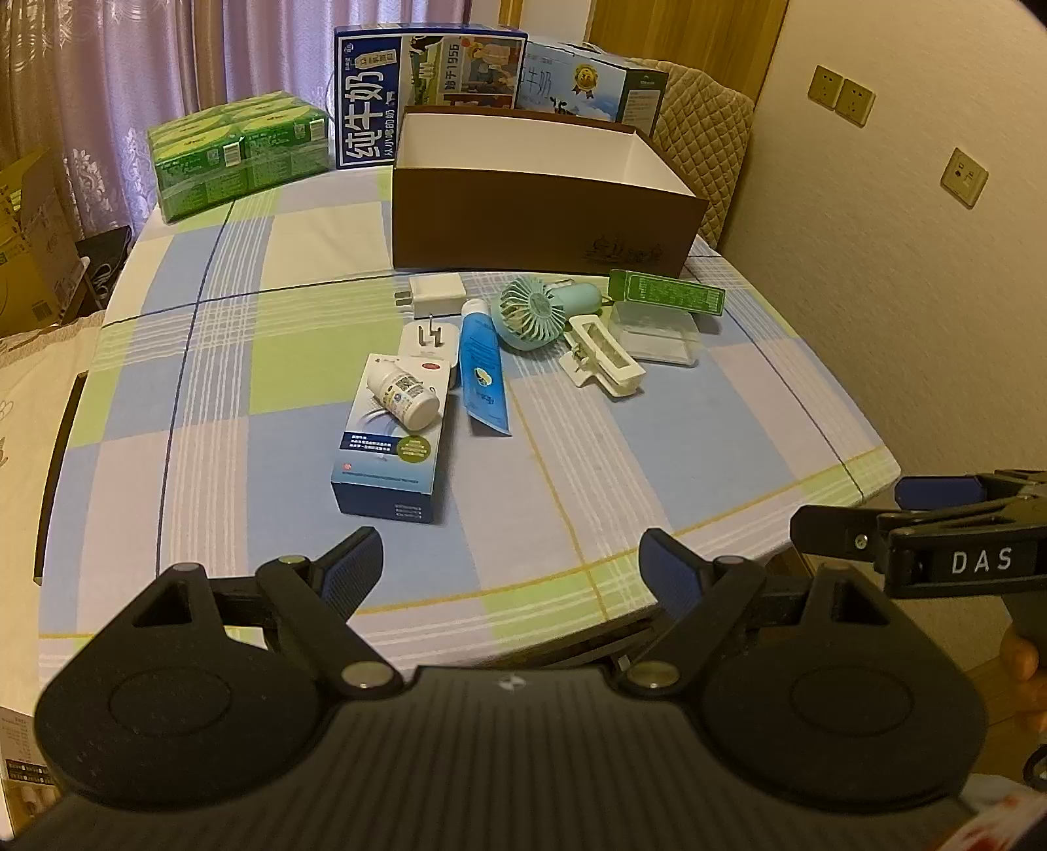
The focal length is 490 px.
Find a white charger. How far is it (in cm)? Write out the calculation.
Pixel: (436, 290)
Endpoints: (411, 297), (467, 292)
Size in pixels = √((467 - 411)² + (297 - 292)²) = 56 px
True size ≈ 5.2 cm
Distance from the camera = focal length · true size / size in pixels = 490 · 5.2 / 56 = 45.5 cm
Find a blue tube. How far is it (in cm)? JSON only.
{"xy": [483, 374], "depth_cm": 39.7}
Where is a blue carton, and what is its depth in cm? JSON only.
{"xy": [390, 459], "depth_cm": 30.1}
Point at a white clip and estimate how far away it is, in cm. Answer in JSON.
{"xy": [606, 357], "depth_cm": 41.0}
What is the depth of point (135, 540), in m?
0.267
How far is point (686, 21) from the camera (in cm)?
71.1
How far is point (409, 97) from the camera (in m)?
0.595
